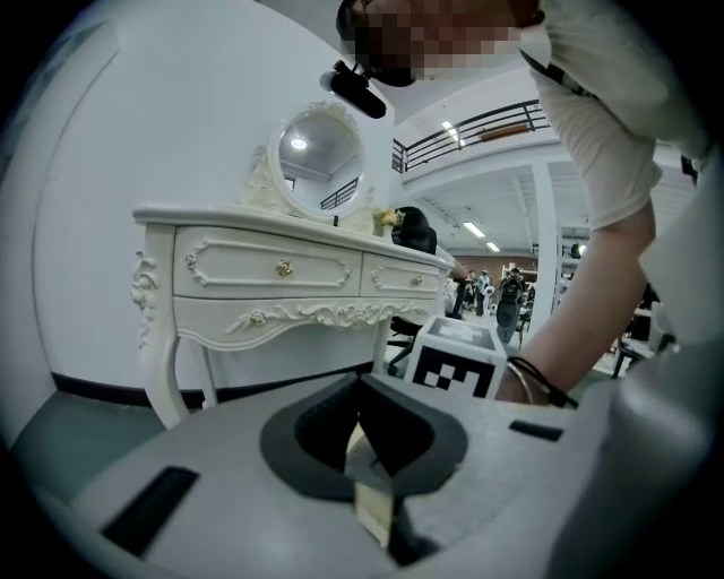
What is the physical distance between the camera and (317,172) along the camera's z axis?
2.417 ft

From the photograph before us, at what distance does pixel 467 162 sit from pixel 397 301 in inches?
124.40

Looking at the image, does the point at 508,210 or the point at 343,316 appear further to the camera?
the point at 508,210

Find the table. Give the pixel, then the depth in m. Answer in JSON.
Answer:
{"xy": [259, 270], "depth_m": 0.277}

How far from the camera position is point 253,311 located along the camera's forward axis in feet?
0.91

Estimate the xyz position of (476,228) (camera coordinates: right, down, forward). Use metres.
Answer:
(3.483, -1.841, 4.476)

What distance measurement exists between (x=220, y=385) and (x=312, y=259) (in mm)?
768

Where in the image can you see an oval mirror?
(322,148)

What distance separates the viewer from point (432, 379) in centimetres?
10.5

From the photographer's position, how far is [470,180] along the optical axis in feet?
7.66

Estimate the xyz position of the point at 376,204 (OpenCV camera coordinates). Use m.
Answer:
(0.078, -0.495, 0.926)

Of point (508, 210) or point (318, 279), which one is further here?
point (508, 210)

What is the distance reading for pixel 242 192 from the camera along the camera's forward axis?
53.7 centimetres

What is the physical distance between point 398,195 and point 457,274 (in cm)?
316.0

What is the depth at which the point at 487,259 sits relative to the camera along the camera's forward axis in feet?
18.30

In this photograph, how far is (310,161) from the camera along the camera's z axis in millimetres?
706

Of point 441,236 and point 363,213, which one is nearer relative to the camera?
point 363,213

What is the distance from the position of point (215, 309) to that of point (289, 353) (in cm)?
60.8

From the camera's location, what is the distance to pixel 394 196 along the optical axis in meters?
3.50
